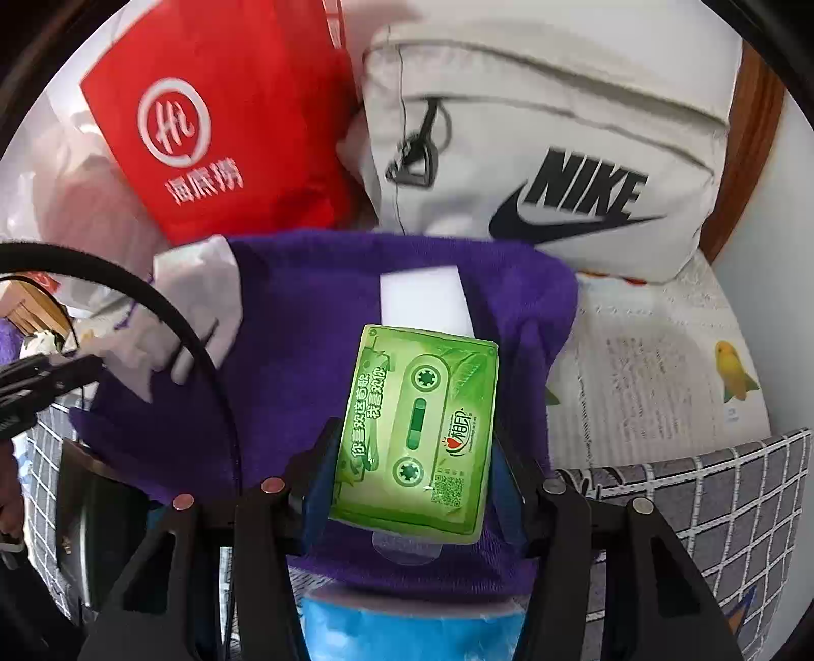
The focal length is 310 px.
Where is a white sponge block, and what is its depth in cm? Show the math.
Location: (423, 297)
Edges: (380, 302), (465, 302)
Size in the image = 465 - 380 = 85 px
Physical size: about 5.0 cm
Distance = focal length * physical size / size in the image = 310 * 5.0 / 85 = 18.2 cm
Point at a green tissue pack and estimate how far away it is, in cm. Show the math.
Location: (417, 432)
Edges: (344, 422), (491, 445)
Size in the image = sqrt((491 - 344)^2 + (445 - 422)^2) = 149 px
Physical size: about 5.1 cm
Distance = focal length * physical size / size in the image = 310 * 5.1 / 149 = 10.6 cm
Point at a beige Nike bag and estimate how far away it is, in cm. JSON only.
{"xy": [550, 152], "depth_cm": 15.5}
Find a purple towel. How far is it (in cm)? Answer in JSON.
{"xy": [306, 330], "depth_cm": 21.1}
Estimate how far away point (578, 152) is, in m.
0.152
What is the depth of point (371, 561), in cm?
11.3
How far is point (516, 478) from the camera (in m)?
0.080
